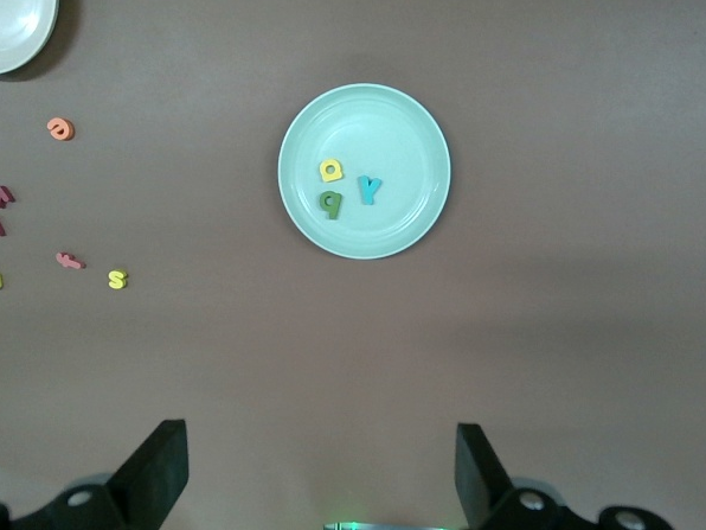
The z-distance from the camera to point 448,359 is 23.8 inches.
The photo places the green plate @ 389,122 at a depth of 20.9 inches.
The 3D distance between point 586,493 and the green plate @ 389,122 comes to 22.8 inches.
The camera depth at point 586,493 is 25.3 inches.
